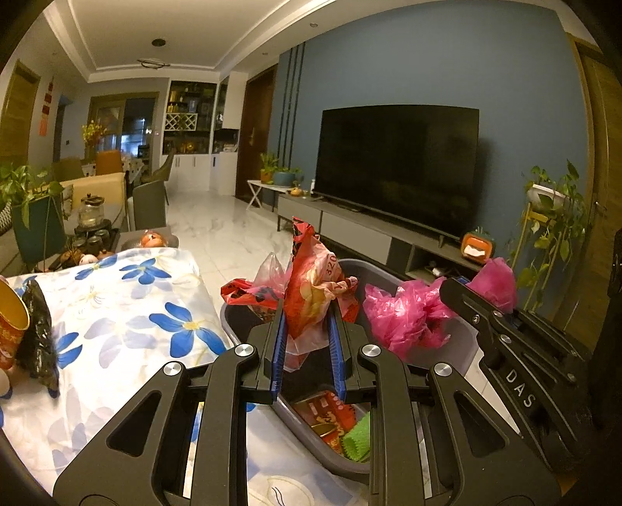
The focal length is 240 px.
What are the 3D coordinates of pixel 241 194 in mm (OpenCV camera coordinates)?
(-1194, -967, 4058)

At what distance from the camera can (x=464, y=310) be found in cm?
11.5

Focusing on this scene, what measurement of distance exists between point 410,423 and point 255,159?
3.99m

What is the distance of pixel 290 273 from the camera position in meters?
0.11

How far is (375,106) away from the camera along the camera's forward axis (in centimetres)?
154.7

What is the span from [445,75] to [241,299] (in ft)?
6.30

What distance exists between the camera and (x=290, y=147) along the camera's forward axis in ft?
9.07

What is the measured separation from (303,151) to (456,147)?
179.0 centimetres

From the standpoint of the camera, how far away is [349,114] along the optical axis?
1.76 metres

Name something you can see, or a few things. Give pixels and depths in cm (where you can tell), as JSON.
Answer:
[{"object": "red paper cup", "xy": [13, 327]}, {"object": "black wrapper", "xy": [39, 330]}, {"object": "grey bin", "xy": [458, 342], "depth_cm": 23.1}, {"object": "TV", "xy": [397, 167], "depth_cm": 153.1}, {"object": "blue-flowered cloth", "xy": [128, 311], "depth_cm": 22.3}, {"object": "green scrap", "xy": [359, 438], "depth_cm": 25.0}]

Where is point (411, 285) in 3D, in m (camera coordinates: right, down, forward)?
(0.072, 0.026, 0.154)

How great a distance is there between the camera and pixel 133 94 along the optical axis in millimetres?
2892

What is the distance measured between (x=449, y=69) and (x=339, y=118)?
3.496 feet

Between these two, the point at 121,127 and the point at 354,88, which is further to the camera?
the point at 121,127

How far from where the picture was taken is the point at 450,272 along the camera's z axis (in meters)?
1.24

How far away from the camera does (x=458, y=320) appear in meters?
0.24

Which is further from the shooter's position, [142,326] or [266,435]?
[142,326]

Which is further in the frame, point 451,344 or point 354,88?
point 354,88
